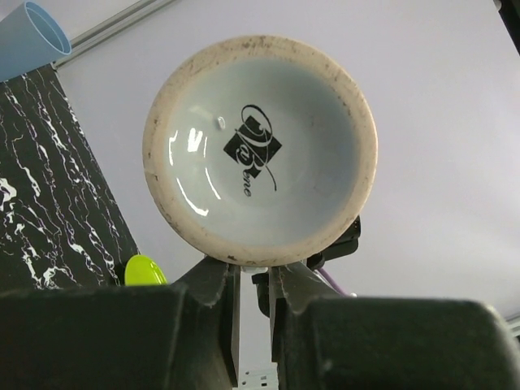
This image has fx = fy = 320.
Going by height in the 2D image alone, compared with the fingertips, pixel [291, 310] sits lower.
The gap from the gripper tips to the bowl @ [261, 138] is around 6.5 cm.
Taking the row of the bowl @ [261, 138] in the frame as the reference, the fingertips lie below it.
